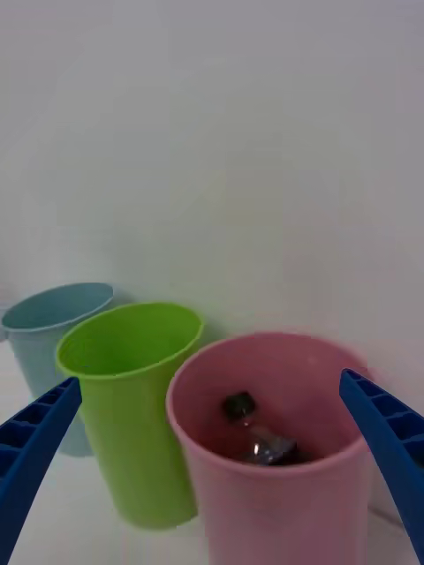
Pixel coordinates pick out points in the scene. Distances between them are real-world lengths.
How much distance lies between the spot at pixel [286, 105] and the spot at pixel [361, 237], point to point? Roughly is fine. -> Approx. 0.13 metres
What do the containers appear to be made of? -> They appear to be made of plastic.
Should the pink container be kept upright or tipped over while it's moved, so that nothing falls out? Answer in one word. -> Upright
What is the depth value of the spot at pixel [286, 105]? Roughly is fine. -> Approx. 0.29 metres
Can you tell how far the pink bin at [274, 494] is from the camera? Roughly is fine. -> Approx. 0.21 metres
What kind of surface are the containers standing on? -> They are standing on a plain white surface in front of a pale wall.
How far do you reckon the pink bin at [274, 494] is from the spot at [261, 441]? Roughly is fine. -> Approx. 0.16 metres
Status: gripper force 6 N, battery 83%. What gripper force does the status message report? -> The status message reports a gripper force of 6 N.
